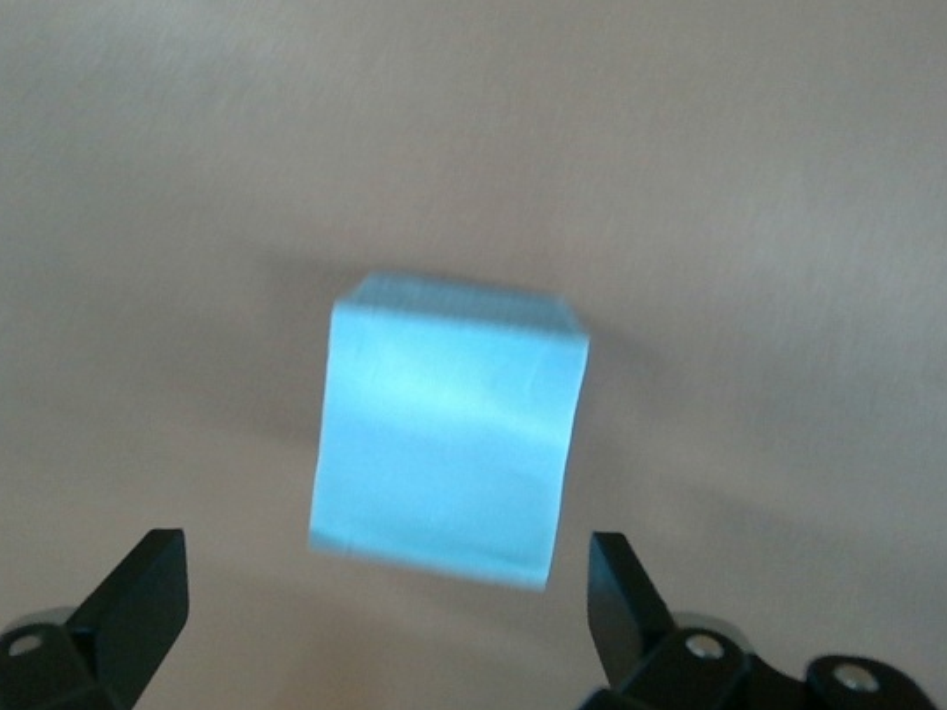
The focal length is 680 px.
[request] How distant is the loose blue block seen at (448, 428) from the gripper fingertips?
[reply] About 3.9 cm from the loose blue block seen at (448, 428).
